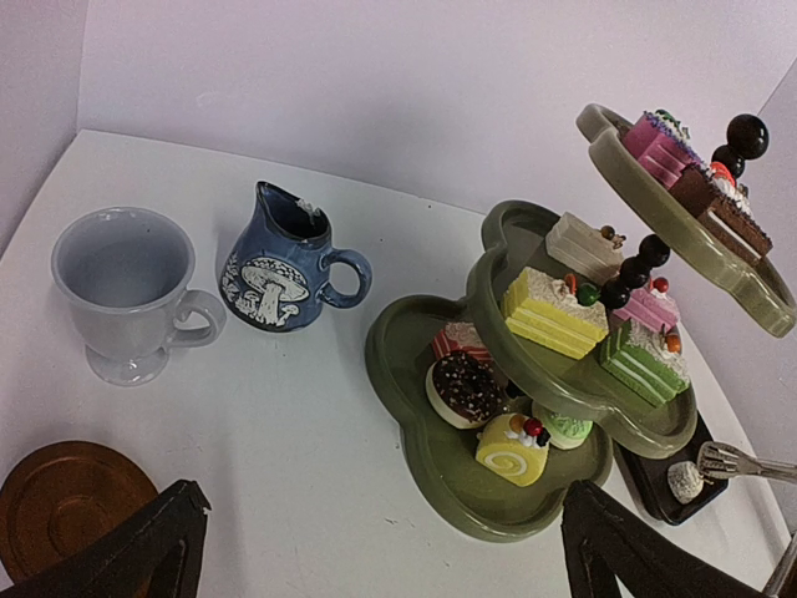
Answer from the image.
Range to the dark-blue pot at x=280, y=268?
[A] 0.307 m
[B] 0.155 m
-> [A]
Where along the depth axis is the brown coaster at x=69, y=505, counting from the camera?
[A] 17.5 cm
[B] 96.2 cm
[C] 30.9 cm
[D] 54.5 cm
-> [A]
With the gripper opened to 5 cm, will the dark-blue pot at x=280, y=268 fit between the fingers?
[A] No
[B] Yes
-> [A]
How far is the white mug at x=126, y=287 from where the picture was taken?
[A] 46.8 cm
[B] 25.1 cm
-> [B]
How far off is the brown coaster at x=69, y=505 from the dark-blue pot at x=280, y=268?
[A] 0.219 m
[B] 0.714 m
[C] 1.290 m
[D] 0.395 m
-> [A]
